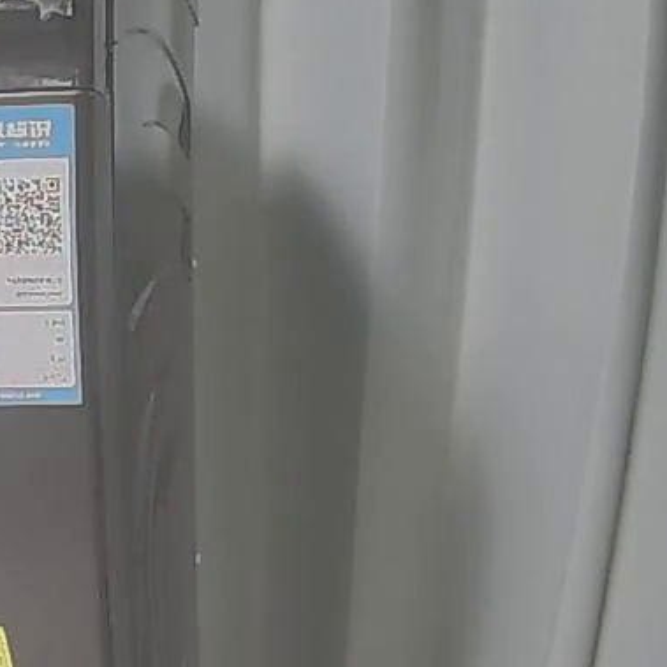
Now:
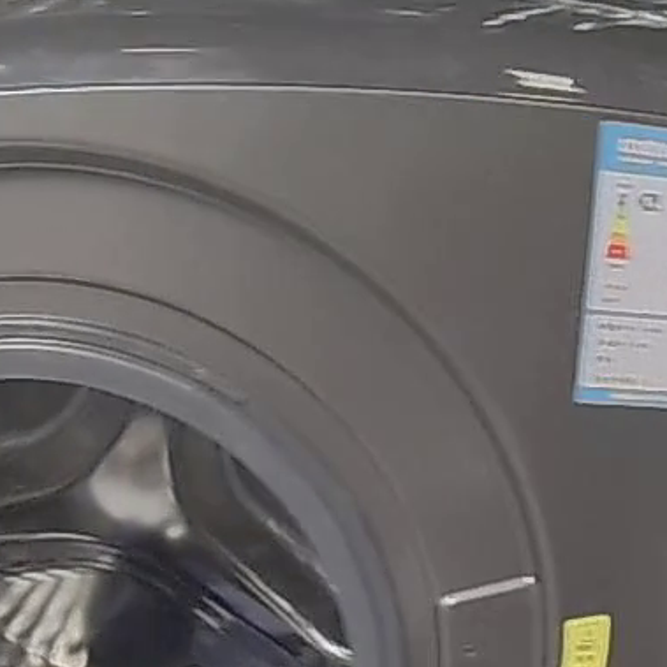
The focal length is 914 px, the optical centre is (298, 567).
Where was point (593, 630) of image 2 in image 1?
out of view
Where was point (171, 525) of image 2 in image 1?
out of view
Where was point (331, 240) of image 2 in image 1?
out of view
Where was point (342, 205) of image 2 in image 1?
out of view
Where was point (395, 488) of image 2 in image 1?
out of view
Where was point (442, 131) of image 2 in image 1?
out of view
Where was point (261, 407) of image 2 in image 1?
out of view
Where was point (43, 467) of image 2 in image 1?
out of view
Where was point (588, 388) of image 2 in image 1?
out of view
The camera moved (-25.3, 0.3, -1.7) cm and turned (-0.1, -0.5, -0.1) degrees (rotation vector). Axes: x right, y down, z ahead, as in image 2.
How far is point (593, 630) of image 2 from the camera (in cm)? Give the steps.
Same point in image 1: out of view, so can't triangulate
Depth by eye ≈ 38.9 cm
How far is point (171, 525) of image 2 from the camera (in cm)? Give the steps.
Same point in image 1: out of view, so can't triangulate
Depth by eye ≈ 69.4 cm
